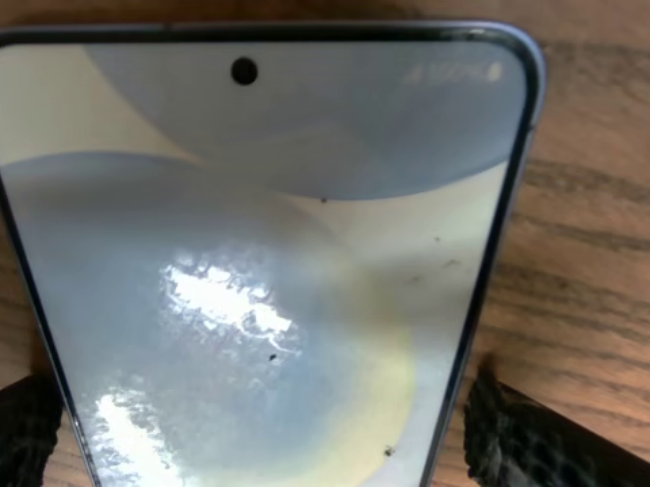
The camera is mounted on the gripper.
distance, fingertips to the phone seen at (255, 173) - 5.1 cm
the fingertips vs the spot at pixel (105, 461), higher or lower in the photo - higher
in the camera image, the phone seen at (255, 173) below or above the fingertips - above
